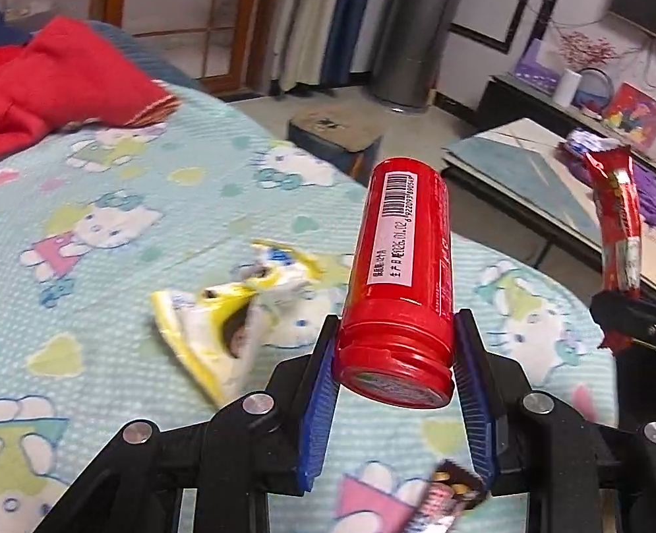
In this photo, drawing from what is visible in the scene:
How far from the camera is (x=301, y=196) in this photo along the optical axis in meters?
0.374

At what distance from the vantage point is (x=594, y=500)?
4.9 centimetres

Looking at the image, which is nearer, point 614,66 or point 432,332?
point 432,332

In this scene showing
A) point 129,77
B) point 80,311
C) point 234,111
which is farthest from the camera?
point 234,111

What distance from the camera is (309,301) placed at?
0.924ft

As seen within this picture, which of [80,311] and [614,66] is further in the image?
[614,66]

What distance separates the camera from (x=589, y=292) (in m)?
0.759

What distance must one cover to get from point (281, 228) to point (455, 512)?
9.75 inches

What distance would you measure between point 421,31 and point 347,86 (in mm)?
592

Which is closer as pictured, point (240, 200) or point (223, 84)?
point (240, 200)

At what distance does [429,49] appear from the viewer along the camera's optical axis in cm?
206.1

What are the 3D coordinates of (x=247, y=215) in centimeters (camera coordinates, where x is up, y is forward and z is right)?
(4.2, 33.9, -6.9)

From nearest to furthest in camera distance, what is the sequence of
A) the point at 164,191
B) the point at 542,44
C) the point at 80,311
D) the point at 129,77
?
the point at 80,311
the point at 164,191
the point at 129,77
the point at 542,44

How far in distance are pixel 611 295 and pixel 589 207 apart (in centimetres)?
83.5

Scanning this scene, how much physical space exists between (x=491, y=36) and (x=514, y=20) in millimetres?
180

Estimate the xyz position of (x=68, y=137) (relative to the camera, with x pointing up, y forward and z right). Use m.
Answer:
(0.130, 0.364, -0.291)

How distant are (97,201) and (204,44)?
72.53 inches

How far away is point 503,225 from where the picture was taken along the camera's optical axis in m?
0.847

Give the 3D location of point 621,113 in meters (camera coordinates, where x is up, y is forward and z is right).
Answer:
(0.798, 1.618, 1.527)

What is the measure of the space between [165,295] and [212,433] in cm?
16.2

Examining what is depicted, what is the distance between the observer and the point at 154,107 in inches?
16.03

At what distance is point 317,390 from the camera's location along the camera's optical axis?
3.67 inches

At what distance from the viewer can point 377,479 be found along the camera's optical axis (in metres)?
0.191
